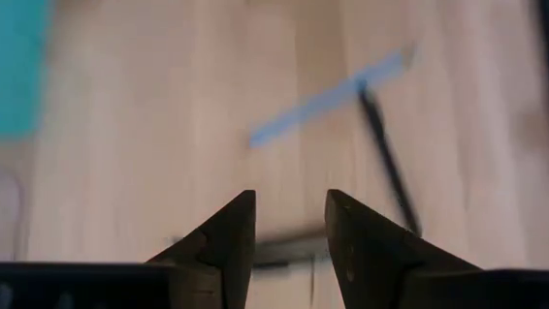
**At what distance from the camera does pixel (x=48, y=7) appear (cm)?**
Depth: 28.8 cm.

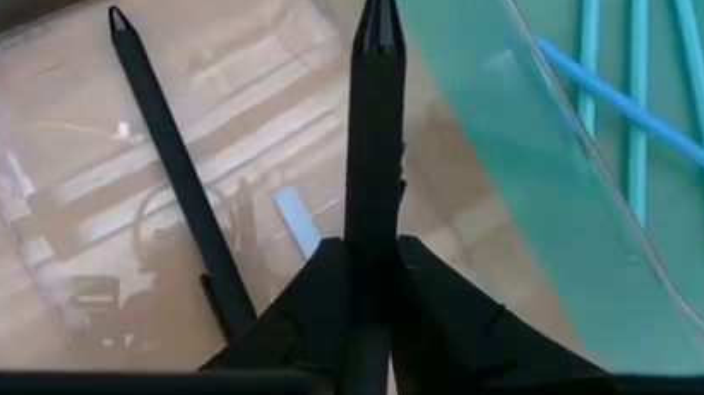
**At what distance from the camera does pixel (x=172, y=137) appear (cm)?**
Depth: 19.9 cm.

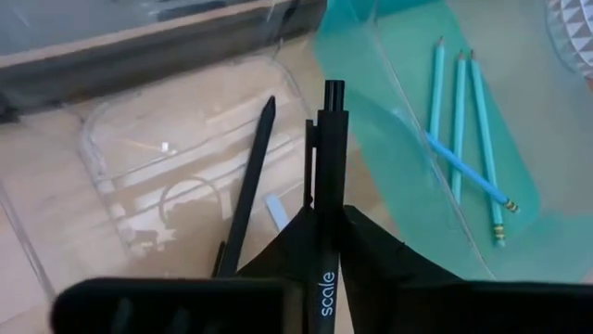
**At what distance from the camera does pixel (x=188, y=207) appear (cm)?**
Depth: 18.8 cm.

